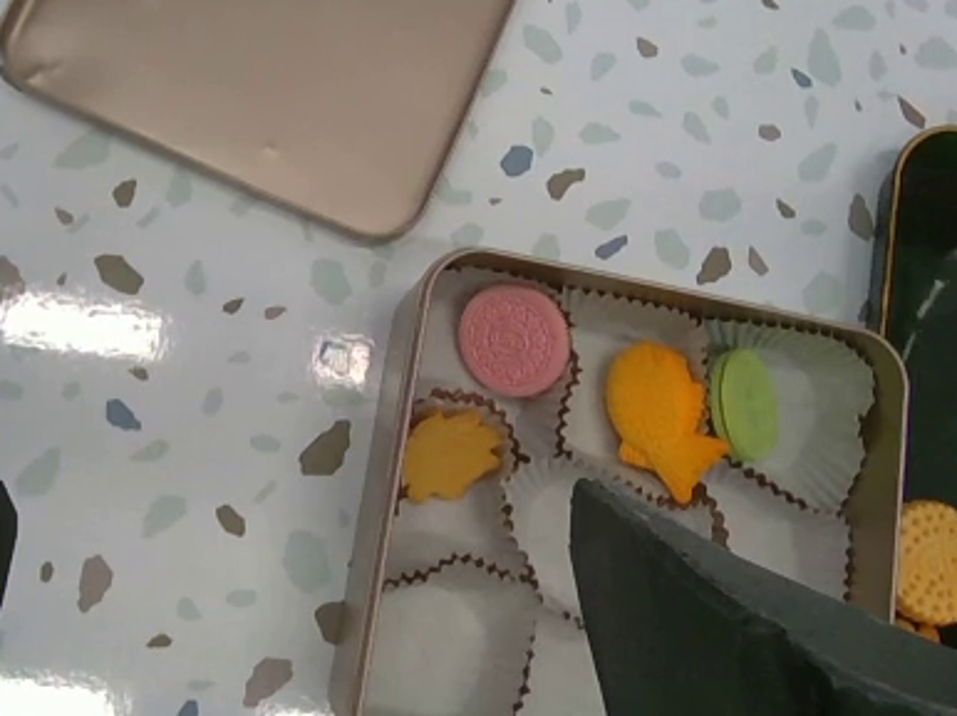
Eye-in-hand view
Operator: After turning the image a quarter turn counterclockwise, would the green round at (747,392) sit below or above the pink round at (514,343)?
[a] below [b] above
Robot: b
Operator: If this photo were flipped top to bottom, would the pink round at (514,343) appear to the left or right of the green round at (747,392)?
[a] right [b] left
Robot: b
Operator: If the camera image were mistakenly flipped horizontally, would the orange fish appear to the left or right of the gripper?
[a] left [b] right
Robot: a
